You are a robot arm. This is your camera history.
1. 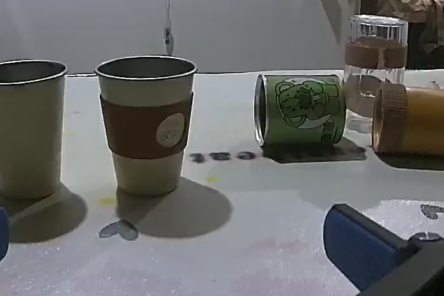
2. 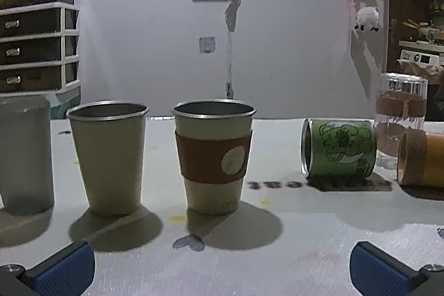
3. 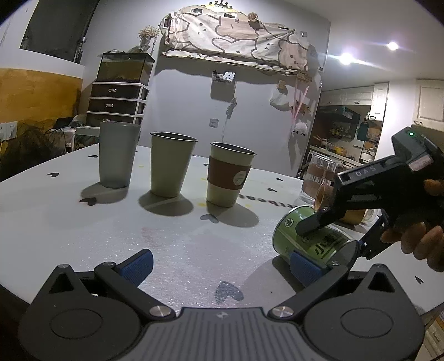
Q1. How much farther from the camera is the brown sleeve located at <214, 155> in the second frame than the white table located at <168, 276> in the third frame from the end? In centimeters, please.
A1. 6.9 cm

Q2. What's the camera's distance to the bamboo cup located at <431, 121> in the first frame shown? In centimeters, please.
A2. 41.1 cm

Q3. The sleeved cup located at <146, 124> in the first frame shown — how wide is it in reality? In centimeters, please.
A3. 6.7 cm

